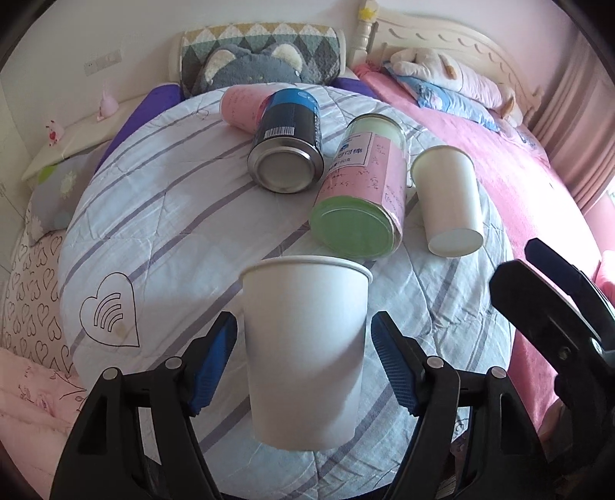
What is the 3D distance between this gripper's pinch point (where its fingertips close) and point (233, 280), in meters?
0.061

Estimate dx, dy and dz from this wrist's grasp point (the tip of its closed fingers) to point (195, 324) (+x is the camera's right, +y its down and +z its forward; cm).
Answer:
(-7.2, 1.3, 1.3)

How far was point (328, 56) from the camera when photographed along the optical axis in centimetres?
72.7

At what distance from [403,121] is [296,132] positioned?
0.863 ft

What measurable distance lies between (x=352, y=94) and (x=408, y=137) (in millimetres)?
146

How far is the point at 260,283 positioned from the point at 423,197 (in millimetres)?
167

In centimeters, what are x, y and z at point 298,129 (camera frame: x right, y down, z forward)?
(-0.3, -9.9, 17.2)

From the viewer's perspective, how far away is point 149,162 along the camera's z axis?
8.59 inches

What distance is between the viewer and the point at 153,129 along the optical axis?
25.6 cm

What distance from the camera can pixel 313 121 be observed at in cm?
19.2

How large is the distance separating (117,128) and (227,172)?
3.109 ft

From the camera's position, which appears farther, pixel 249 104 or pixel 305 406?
pixel 249 104

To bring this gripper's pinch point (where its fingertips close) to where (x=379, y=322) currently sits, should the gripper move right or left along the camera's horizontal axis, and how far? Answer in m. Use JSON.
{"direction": "right", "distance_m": 0.035}

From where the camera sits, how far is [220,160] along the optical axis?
0.743 ft

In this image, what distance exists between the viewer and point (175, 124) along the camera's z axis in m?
0.264

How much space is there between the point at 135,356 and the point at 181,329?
0.044m

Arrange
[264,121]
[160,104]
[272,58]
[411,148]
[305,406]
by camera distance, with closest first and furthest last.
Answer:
[305,406] → [264,121] → [411,148] → [160,104] → [272,58]

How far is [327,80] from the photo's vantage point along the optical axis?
788 millimetres

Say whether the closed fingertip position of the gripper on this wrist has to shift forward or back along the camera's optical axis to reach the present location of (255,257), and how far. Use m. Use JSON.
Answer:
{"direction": "forward", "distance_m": 0.045}

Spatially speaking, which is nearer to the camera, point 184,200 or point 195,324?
point 195,324

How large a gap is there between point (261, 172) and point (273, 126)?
1.60 inches

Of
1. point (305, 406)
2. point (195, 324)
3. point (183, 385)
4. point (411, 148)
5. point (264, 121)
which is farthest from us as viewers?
point (411, 148)

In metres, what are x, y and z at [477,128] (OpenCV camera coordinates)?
(0.831, -0.593, 0.777)

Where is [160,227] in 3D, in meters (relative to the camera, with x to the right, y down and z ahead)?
(-0.123, -0.023, 0.178)

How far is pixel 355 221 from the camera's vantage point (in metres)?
0.148

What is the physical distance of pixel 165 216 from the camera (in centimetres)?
18.4

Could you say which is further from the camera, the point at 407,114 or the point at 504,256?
the point at 407,114
